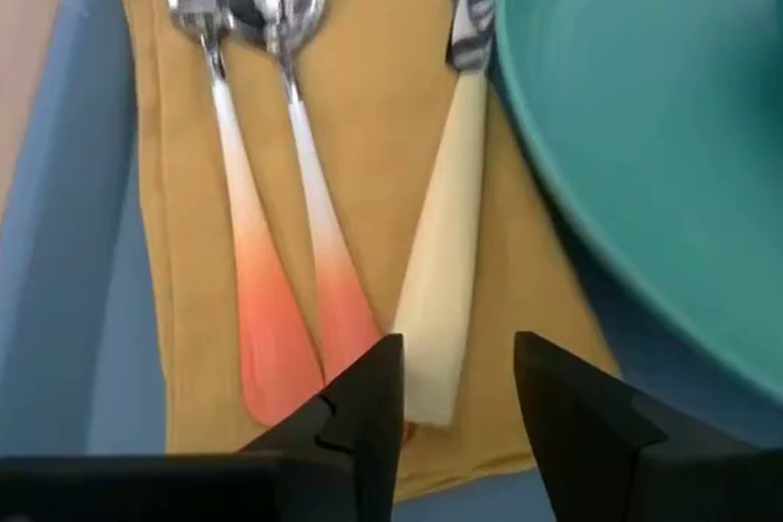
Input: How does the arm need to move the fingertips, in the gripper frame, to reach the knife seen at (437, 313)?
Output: Left by 3 mm; up by 0 mm; forward by 17 mm
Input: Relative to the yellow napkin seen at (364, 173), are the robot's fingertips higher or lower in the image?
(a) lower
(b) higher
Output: a
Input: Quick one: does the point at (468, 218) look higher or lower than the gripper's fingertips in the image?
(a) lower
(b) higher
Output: b
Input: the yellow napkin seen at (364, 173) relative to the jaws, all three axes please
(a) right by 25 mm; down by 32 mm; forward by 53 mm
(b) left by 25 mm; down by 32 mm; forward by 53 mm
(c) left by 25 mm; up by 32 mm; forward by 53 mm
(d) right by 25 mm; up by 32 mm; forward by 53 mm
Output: c
